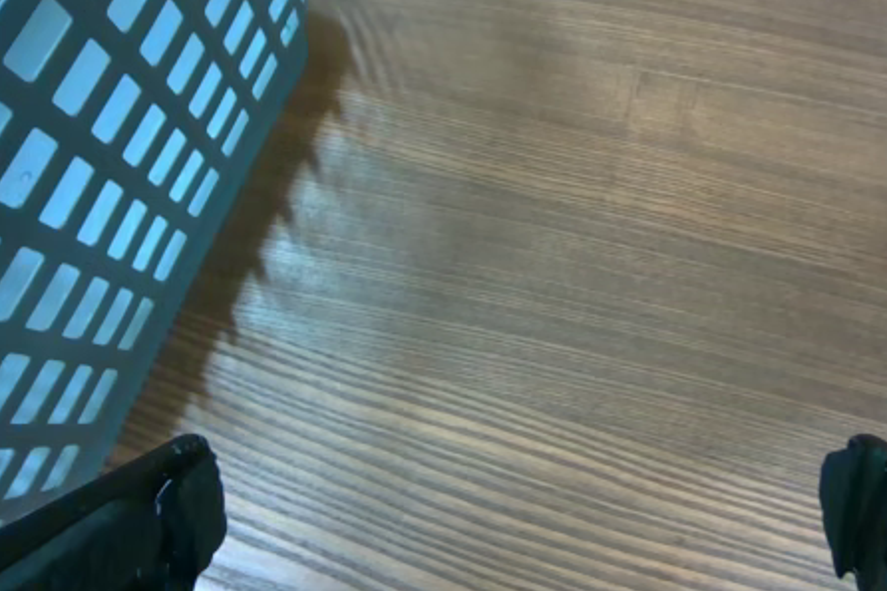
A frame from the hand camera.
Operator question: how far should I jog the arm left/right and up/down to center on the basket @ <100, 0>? Left by 0.148 m, up by 0.050 m
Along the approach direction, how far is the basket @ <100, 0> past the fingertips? Roughly 0.162 m
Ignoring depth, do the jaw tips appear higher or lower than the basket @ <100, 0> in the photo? Lower
